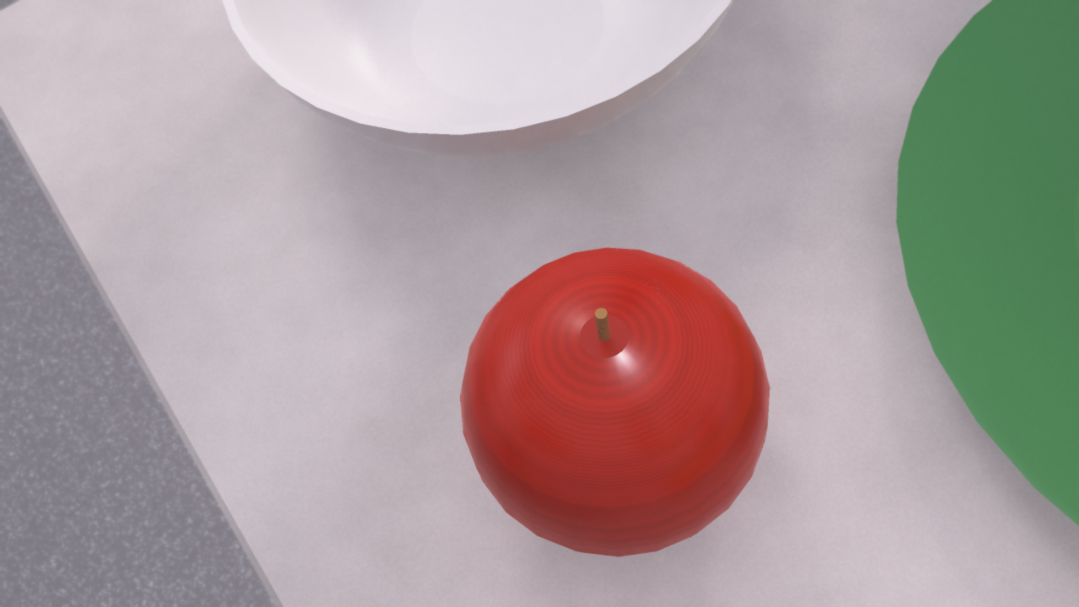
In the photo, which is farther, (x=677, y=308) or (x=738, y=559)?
(x=738, y=559)

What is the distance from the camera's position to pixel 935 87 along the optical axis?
1.030 feet

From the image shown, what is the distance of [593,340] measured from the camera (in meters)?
0.23

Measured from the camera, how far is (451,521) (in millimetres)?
284

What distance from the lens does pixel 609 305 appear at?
0.768 ft

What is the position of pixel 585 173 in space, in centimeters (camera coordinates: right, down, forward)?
(1.4, -4.0, 33.2)

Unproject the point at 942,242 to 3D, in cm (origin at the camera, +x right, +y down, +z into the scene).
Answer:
(10.8, -1.6, 29.1)

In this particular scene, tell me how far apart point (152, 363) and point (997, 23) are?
268 millimetres

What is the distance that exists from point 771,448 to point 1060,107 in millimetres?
133

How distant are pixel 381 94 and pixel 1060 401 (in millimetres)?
214

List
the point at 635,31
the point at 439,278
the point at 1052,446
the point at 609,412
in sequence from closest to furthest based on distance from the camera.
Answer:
the point at 609,412, the point at 1052,446, the point at 439,278, the point at 635,31

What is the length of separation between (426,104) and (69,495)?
790mm

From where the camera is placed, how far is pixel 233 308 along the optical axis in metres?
0.32

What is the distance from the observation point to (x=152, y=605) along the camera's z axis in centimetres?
93.1

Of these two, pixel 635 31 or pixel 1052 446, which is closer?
pixel 1052 446

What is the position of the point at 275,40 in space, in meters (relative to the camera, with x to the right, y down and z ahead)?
(-0.079, -0.079, 0.328)

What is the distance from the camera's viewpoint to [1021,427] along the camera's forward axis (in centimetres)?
26.4

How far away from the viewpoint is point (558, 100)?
1.119 ft

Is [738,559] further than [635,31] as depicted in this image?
No

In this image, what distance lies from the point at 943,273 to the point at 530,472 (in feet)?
0.42

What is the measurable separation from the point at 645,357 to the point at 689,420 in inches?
0.62

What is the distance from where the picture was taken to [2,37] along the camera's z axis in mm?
391

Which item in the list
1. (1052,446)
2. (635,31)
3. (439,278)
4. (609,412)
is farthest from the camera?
(635,31)
